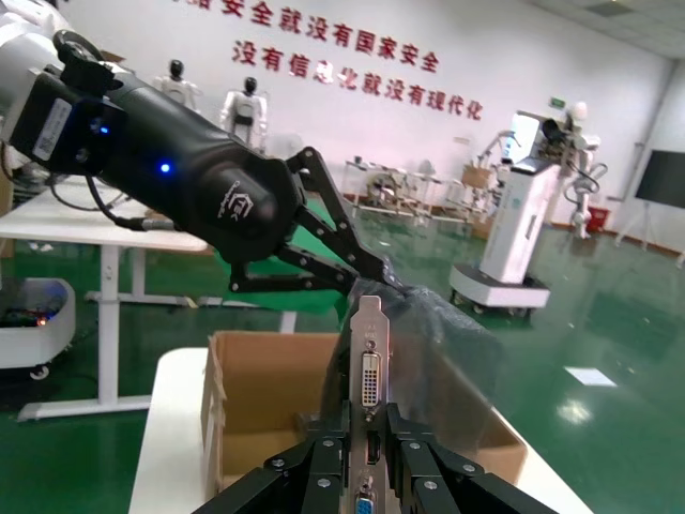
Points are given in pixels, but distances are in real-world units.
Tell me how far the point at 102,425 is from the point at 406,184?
5.412 meters

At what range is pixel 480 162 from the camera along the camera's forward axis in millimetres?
6648

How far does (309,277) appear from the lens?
0.291 meters

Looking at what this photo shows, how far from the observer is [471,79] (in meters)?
6.331

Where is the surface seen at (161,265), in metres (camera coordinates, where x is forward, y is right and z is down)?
(3.034, -1.333, 0.038)

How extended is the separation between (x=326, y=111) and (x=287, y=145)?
74.7cm

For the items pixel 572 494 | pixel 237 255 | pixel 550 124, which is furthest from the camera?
pixel 550 124

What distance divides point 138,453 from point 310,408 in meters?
1.065

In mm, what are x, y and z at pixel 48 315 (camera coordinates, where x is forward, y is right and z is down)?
(1718, -1226, 230)

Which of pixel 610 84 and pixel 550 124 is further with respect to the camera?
pixel 610 84

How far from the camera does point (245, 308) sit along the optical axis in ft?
8.605

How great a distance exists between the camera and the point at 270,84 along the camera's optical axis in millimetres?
5800

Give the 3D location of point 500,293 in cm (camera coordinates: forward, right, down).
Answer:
(302.7, 112.5, 24.7)

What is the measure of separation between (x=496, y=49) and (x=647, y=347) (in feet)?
16.212

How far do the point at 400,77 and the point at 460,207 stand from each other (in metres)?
2.104

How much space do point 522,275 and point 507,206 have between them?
55.2 centimetres

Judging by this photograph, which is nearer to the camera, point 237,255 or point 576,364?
point 237,255

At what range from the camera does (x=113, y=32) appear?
5192 millimetres

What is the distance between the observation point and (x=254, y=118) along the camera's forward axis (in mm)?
5629

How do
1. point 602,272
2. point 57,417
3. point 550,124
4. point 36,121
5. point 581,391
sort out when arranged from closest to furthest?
point 36,121, point 57,417, point 581,391, point 550,124, point 602,272

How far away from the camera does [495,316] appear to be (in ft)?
10.496

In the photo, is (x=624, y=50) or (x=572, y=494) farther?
(x=624, y=50)

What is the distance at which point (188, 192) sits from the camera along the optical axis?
266 millimetres
